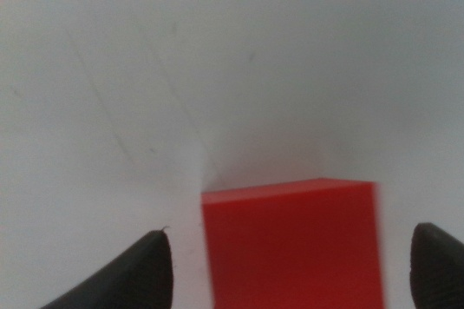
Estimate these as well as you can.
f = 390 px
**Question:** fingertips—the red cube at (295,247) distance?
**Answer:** The fingertips are 0.4 centimetres from the red cube at (295,247).

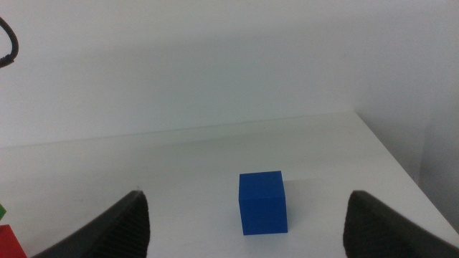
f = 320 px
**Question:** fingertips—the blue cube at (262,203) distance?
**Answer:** The fingertips are 22.9 centimetres from the blue cube at (262,203).

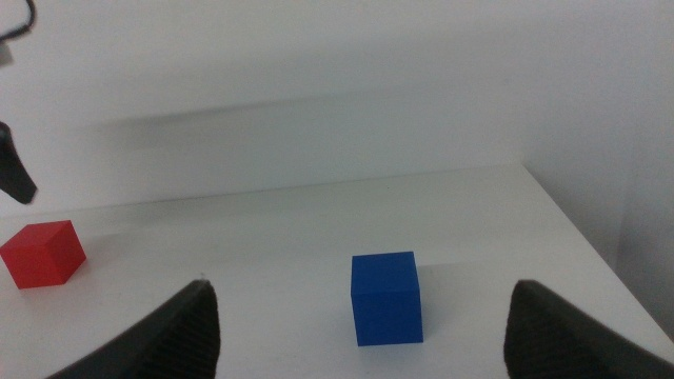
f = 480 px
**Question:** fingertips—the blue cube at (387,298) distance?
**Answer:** The fingertips are 22.7 centimetres from the blue cube at (387,298).

